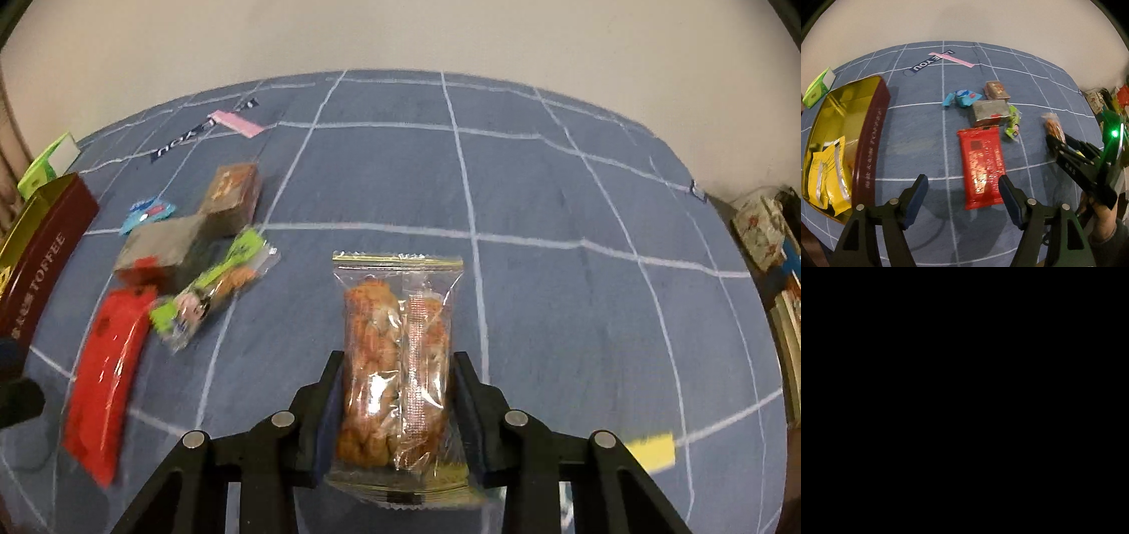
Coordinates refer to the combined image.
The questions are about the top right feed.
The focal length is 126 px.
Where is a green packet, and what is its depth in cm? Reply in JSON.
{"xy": [1012, 122], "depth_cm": 18.7}
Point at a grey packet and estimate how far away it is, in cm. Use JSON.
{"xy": [990, 109], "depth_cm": 17.9}
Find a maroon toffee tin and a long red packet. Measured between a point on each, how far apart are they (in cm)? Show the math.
Maroon toffee tin: pixel (870, 144), depth ≈ 13.9 cm
Long red packet: pixel (981, 166), depth ≈ 15.7 cm
Offset in the image plane ≈ 15.3 cm
Depth offset = 15.7 - 13.9 = 1.8 cm
Distance = √(offset in the image plane² + depth offset²) = √(15.3² + 1.8²) = 15.4 cm
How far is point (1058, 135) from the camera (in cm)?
18.7
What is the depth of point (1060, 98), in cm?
27.4
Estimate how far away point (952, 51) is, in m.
0.29
